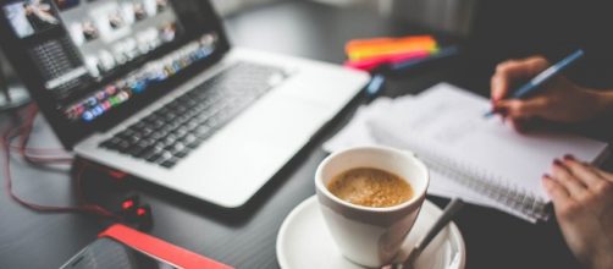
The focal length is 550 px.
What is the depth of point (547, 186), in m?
0.51
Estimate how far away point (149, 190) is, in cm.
54.0
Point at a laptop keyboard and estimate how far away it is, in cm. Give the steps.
Position in the image: (194, 114)
Endpoints: (123, 153), (280, 70)
Size in the image = √((280 − 123)² + (153 − 70)²) = 178 px
True size ≈ 19.6 cm
Depth = focal length × true size ÷ size in the image = 550 × 19.6 ÷ 178 = 60.6 cm
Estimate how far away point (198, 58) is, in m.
0.70
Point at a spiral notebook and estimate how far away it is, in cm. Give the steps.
Position in the image: (481, 147)
Endpoints: (369, 122), (596, 162)
Size in the image = √((596 − 369)² + (162 − 122)²) = 230 px
True size ≈ 23.8 cm
Depth = focal length × true size ÷ size in the image = 550 × 23.8 ÷ 230 = 56.9 cm
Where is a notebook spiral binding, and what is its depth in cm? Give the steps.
Position in the image: (480, 180)
Endpoints: (388, 137), (550, 215)
Size in the image = √((550 − 388)² + (215 − 137)²) = 180 px
True size ≈ 16.6 cm
Depth = focal length × true size ÷ size in the image = 550 × 16.6 ÷ 180 = 50.7 cm
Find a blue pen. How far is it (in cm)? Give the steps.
Position in the image: (544, 77)
Endpoints: (485, 116), (583, 50)
Size in the image = √((583 − 485)² + (116 − 50)²) = 118 px
True size ≈ 12.9 cm
Depth = focal length × true size ÷ size in the image = 550 × 12.9 ÷ 118 = 60.1 cm
